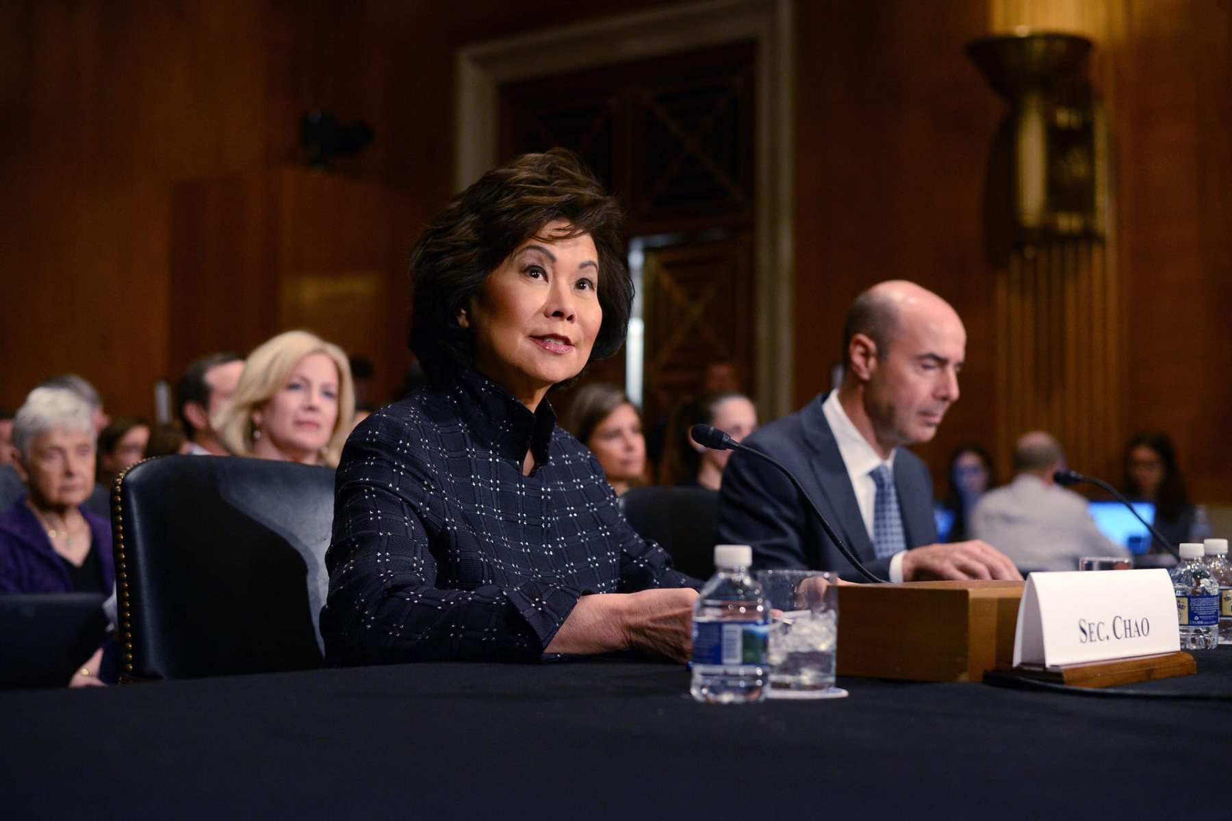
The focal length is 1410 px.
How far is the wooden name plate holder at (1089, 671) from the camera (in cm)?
138.1
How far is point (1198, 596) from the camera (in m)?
1.865
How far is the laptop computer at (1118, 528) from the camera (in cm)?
599.2
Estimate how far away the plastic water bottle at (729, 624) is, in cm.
118.2
